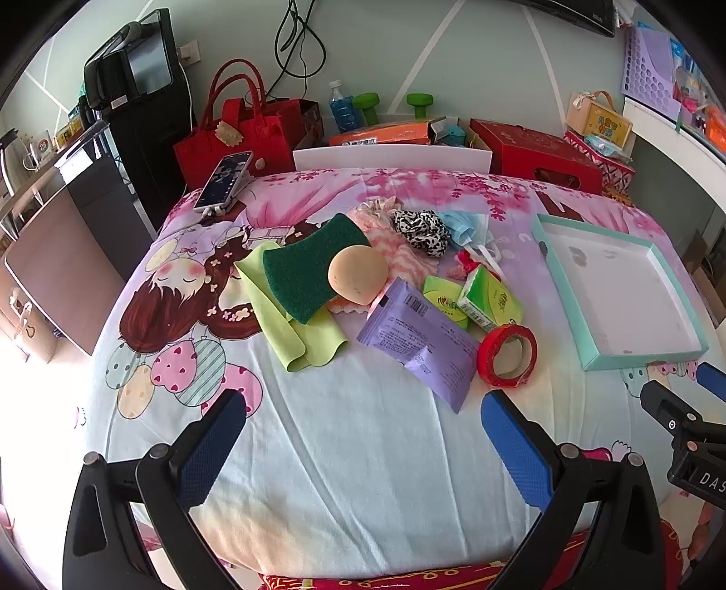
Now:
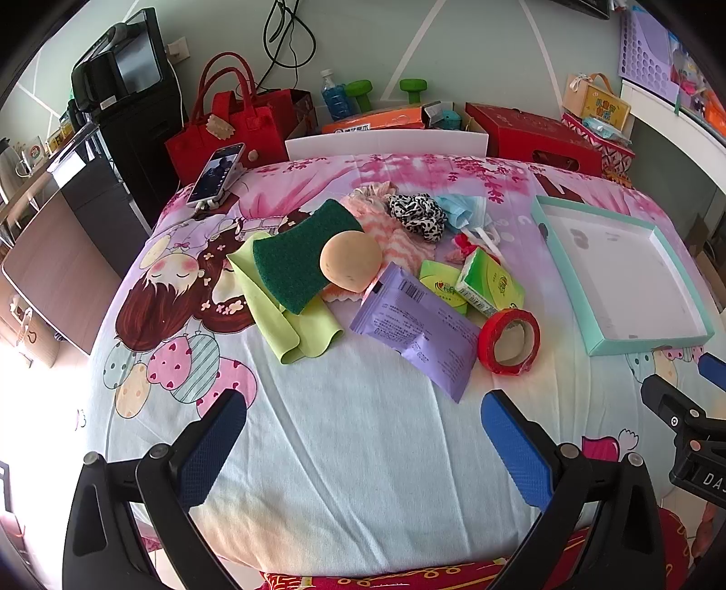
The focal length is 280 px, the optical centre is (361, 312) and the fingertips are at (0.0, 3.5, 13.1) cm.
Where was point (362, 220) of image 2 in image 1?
[369, 235]
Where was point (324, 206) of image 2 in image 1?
[333, 220]
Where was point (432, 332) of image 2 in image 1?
[435, 346]
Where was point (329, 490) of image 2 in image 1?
[331, 494]
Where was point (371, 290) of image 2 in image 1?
[377, 303]
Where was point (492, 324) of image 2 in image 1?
[491, 338]
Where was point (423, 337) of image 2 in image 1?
[426, 350]
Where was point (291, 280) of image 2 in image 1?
[299, 290]
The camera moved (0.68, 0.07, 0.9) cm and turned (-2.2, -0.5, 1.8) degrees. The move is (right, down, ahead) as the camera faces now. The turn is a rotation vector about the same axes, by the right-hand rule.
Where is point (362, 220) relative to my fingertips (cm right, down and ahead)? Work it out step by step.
Match in image 1: (369, 235)
Lens distortion: small
Corrected for the turn = (369, 235) rotated by (2.2, 0.5, -1.8) degrees = (369, 223)
Disparity in x = 369 - 362 = 7 px, too small to triangulate
Depth by eye ≈ 27.3 cm
Right of the camera ≈ 0.1 cm
Down from the camera ≈ -9.3 cm
Offset = (right, down, depth) - fingertips = (0.1, -9.3, 27.3) - (0.0, 3.5, 13.1) = (0.1, -12.8, 14.2) cm
If I closed now, would that point be between the fingertips? no
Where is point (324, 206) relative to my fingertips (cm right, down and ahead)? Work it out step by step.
Match in image 1: (333, 220)
Lens distortion: small
Corrected for the turn = (333, 220) rotated by (2.2, 0.5, -1.8) degrees = (332, 209)
Disparity in x = 332 - 324 = 8 px, too small to triangulate
Depth by eye ≈ 23.8 cm
Right of the camera ≈ -3.4 cm
Down from the camera ≈ -9.5 cm
Offset = (right, down, depth) - fingertips = (-3.4, -9.5, 23.8) - (0.0, 3.5, 13.1) = (-3.4, -13.0, 10.7) cm
If I closed now, would that point be between the fingertips? no
